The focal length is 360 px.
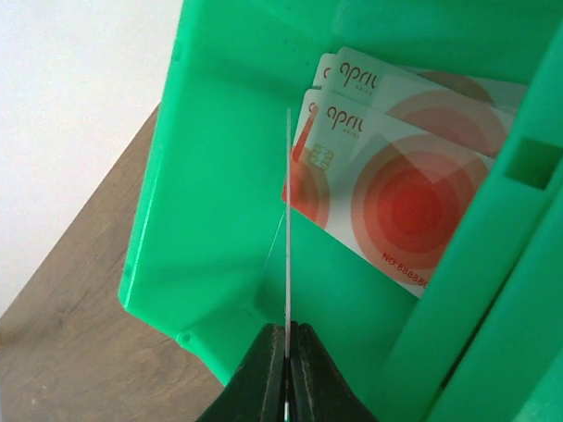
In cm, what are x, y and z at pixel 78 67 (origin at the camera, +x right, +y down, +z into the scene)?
(-13.1, -9.3, 23.2)

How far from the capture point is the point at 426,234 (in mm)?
129

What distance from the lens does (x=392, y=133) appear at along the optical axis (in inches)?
5.40

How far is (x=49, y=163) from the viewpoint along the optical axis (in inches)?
12.12

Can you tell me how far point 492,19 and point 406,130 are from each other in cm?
4.2

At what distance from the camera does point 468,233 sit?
0.063 metres

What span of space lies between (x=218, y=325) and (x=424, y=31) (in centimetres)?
16.0

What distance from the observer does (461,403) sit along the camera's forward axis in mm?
62

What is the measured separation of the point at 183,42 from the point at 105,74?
0.156 m

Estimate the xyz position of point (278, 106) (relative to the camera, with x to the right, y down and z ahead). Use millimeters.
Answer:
(-1, -46, 158)

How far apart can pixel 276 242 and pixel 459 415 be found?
0.452 ft

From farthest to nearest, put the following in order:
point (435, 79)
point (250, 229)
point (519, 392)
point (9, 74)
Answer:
1. point (9, 74)
2. point (250, 229)
3. point (435, 79)
4. point (519, 392)

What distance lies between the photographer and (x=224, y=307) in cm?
19.2

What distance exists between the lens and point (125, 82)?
0.845 ft

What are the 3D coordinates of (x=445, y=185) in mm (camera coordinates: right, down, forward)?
(57, -9, 124)

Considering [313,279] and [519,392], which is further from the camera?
[313,279]

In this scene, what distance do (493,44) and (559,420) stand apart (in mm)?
123

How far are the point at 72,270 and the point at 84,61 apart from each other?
26.9 centimetres

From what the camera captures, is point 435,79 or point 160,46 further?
point 160,46

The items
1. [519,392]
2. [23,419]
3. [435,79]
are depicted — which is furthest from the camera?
[23,419]

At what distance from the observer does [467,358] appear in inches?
2.43

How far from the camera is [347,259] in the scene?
168 millimetres
